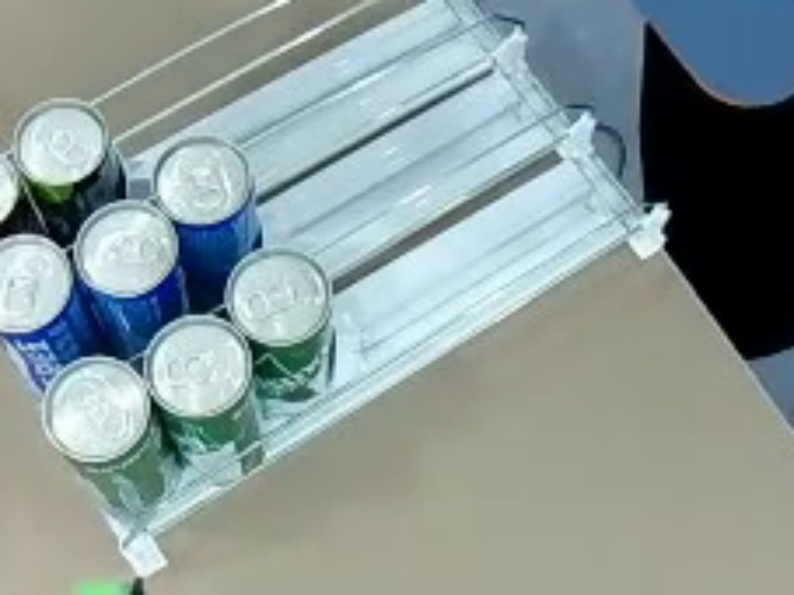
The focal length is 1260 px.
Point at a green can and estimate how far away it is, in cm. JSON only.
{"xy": [281, 292], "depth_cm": 60.8}
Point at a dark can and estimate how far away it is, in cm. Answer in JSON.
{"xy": [127, 246], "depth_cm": 60.5}
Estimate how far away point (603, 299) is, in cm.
77.4
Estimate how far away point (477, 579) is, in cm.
70.1
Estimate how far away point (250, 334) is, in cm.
59.8
